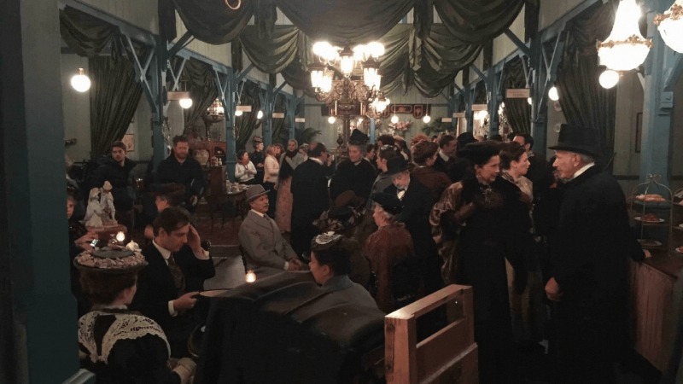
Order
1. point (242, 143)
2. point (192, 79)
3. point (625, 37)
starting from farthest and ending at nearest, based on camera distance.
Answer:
1. point (242, 143)
2. point (192, 79)
3. point (625, 37)

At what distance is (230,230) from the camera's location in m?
9.45

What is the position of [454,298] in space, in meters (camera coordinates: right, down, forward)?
(0.45, 0.42, 2.29)

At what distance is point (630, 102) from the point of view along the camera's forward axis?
9.69 m

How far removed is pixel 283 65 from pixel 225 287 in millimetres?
5572

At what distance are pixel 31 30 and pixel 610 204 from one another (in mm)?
2923

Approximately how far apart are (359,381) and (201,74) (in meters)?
11.6

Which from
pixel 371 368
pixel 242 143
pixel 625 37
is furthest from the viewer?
pixel 242 143

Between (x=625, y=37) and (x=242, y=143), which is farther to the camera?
(x=242, y=143)

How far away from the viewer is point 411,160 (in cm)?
805

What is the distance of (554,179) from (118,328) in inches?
171

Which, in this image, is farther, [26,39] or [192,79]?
[192,79]

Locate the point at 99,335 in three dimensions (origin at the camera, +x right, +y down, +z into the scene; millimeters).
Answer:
(-863, 513, 2055)

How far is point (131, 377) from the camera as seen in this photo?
2041mm

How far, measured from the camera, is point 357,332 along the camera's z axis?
1861 mm

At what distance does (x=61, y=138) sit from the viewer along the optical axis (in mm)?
1836

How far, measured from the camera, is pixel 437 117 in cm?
2527

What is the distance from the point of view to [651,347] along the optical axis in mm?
3682

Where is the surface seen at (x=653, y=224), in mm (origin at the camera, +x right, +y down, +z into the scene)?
(2517, 258, 4648)

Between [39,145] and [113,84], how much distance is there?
369 inches

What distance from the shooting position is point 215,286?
19.9 feet

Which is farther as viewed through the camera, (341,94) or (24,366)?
(341,94)

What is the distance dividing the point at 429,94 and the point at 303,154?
652cm
